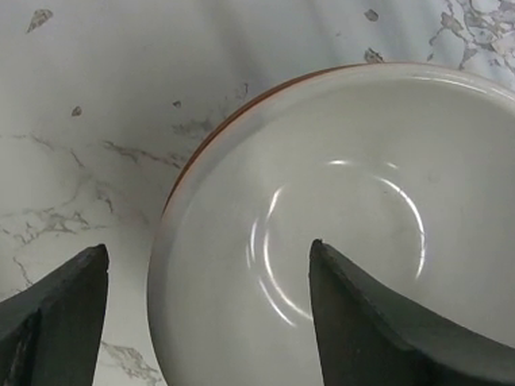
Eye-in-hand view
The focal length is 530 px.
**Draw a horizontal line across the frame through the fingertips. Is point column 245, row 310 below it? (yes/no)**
yes

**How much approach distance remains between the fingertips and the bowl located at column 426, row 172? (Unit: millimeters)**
31 millimetres

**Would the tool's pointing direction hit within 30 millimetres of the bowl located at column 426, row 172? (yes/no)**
no

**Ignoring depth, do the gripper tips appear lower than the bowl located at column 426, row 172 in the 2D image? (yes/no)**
yes

